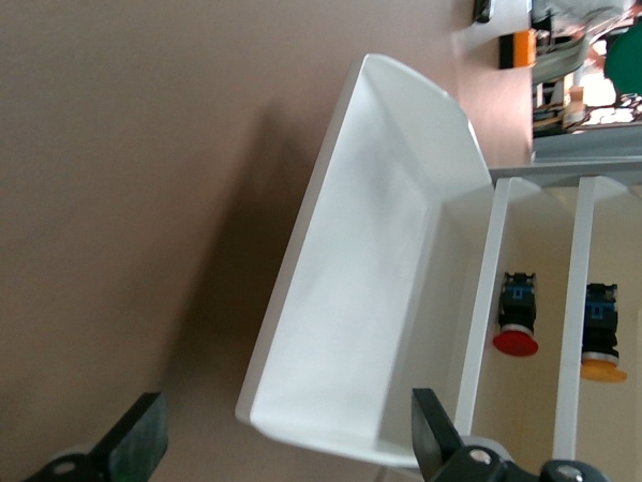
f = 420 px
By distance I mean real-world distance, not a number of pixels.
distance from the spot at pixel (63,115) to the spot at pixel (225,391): 9in
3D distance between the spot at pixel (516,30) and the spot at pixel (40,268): 49in
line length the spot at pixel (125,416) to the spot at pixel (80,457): 1in
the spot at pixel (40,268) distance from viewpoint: 8in
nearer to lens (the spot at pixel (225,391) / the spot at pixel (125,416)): the spot at pixel (125,416)
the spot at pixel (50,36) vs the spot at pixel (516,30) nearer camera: the spot at pixel (50,36)
